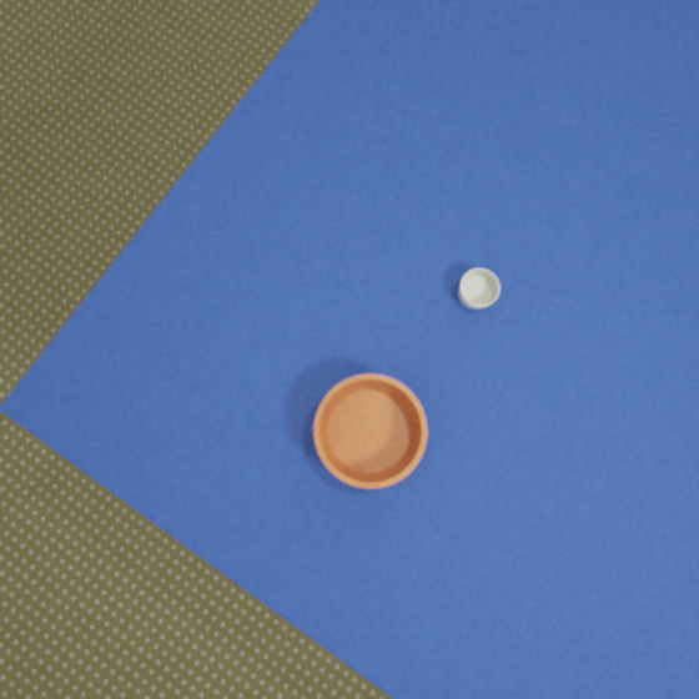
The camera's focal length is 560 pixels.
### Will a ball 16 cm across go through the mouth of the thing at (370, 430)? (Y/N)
N

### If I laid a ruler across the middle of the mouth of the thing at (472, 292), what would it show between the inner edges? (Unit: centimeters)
3 cm

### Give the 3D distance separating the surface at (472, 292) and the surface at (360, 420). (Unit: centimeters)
15 cm

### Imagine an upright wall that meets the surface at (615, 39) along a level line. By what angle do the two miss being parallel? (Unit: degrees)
90°

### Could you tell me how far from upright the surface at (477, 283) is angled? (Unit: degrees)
89°

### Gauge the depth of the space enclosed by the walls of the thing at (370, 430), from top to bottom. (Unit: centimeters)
3 cm

